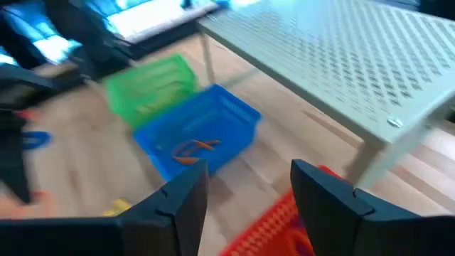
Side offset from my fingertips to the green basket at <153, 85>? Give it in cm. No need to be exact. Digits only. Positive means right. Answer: -18
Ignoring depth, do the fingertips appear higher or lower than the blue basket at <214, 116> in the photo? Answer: lower
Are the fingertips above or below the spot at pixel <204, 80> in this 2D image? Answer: below
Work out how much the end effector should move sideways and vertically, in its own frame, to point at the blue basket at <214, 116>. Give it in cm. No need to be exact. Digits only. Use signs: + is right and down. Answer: (-4, 7)
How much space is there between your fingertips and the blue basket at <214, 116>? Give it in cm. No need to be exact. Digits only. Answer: 30
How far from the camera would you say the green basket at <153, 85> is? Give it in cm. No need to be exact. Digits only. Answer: 48
